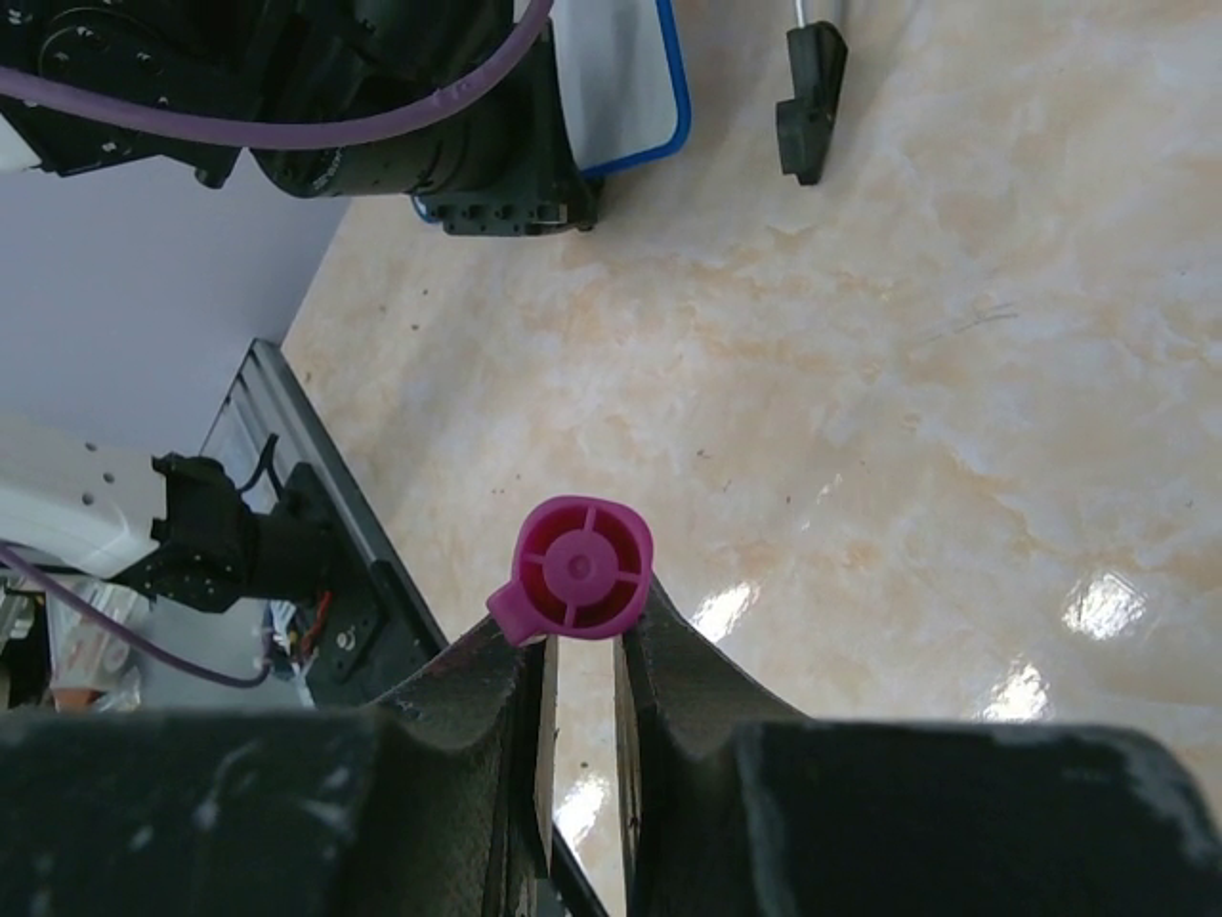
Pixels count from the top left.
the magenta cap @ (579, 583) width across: 1.7 cm
